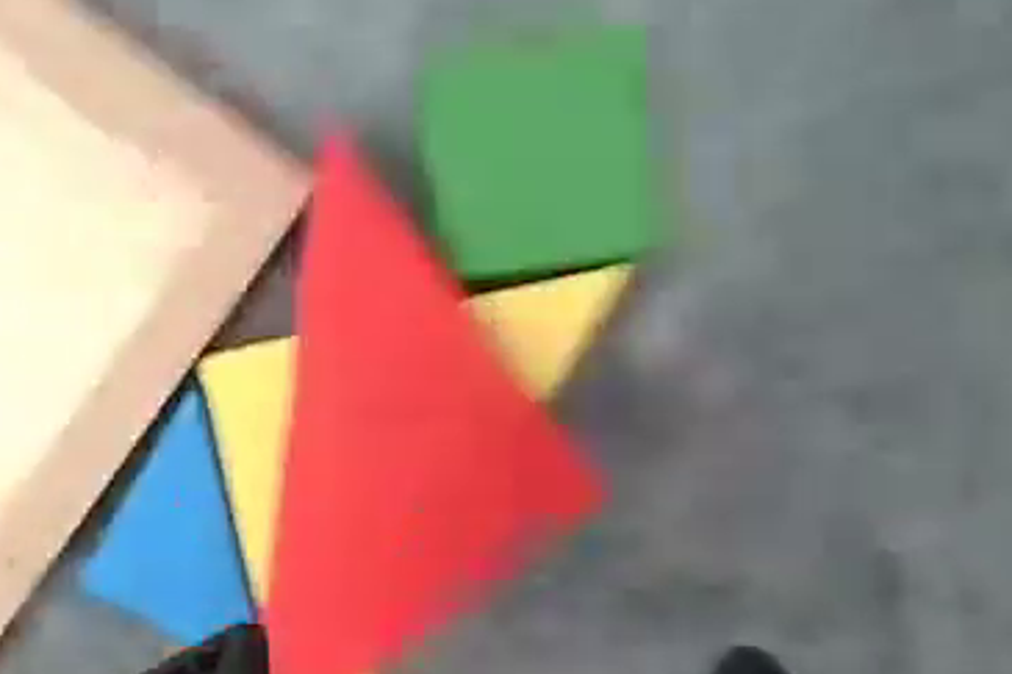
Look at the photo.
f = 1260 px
**Question:** In the wrist camera image, which vertical direction is the green square from the red triangle? Reply with down or up.
Options: up | down
**Answer:** up

**Question:** Is the green square more than 8.2cm wide from edge to edge?
Options: No | Yes
**Answer:** No

